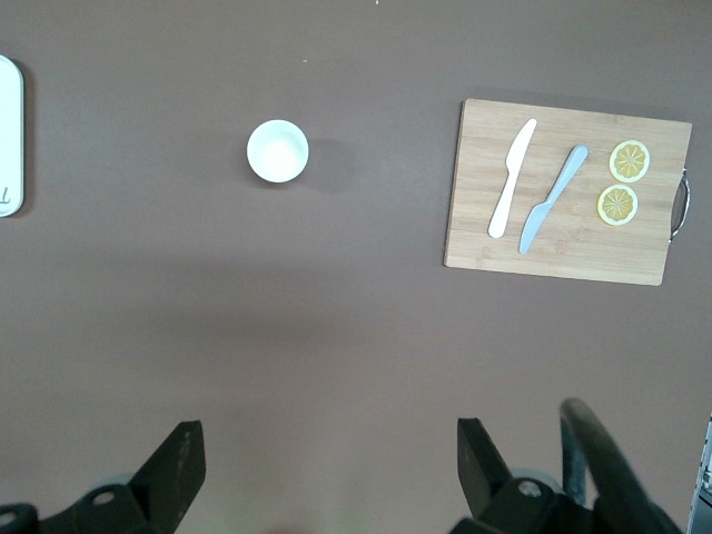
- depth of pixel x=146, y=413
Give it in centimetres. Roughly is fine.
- Maybe 67 centimetres.
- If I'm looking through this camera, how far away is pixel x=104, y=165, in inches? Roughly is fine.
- It's 24 inches away.
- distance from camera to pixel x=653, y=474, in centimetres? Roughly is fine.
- Somewhere near 70 centimetres.
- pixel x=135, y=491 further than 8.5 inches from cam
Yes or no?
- No.
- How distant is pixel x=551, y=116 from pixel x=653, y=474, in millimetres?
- The distance is about 599 millimetres.
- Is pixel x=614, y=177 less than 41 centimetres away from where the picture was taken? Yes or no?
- No.
